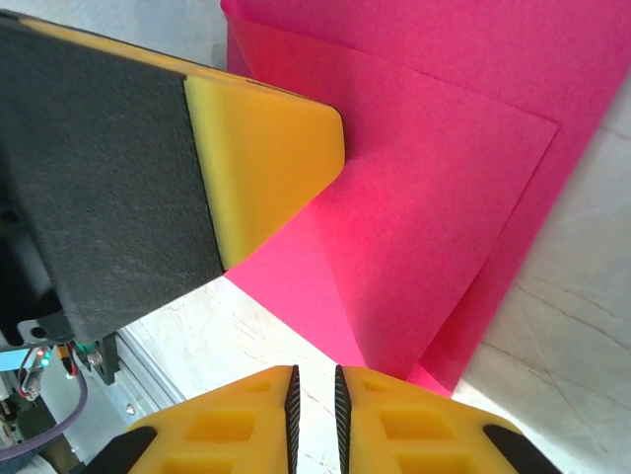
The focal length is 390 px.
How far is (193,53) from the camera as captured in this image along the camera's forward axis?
0.122 m

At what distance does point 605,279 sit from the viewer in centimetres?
6.8

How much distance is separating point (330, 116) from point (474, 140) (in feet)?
0.099

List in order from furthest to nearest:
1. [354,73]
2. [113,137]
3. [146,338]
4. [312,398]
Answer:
1. [146,338]
2. [312,398]
3. [354,73]
4. [113,137]

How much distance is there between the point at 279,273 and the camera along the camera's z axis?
0.130m

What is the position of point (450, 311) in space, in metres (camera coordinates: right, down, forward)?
(0.032, 0.017, 0.090)

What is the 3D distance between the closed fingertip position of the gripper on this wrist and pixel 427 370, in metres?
0.030

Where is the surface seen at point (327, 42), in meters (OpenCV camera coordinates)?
(0.004, -0.045, 0.089)

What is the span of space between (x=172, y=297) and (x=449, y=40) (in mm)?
71

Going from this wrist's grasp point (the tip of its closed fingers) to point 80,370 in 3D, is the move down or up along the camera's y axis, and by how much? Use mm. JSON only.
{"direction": "down", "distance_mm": 102}

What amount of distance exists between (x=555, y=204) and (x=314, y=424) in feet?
0.383

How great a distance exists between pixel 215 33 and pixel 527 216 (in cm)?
9.7

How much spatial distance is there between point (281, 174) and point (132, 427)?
0.051 meters

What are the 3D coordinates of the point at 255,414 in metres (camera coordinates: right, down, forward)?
(-0.010, 0.031, 0.067)

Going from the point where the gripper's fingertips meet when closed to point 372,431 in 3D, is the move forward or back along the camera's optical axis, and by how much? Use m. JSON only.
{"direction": "back", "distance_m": 0.032}

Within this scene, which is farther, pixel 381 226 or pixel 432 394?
pixel 381 226

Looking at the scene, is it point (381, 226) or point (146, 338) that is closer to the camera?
point (381, 226)

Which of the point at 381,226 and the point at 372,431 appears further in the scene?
the point at 381,226

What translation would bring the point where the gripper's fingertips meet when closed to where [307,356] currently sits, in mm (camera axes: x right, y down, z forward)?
(-3, 6, 42)

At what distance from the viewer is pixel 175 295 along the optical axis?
7.4cm

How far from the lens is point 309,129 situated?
0.262ft

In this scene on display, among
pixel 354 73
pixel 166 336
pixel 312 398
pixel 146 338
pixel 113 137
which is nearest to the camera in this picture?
pixel 113 137

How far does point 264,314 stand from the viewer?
14.4 cm

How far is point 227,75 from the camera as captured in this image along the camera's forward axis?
8.4 centimetres

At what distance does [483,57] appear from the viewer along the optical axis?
69mm

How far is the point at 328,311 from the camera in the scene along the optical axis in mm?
119

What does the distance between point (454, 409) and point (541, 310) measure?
2.8cm
